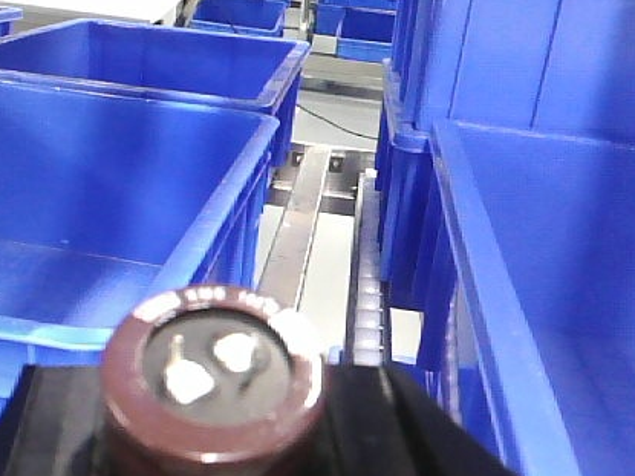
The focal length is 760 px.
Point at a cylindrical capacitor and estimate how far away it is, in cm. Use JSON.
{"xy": [211, 372], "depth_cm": 9.6}
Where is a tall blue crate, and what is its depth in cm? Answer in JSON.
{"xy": [218, 69], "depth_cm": 109.4}
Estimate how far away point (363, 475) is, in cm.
8.7
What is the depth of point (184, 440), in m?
0.086
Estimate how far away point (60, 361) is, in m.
0.281
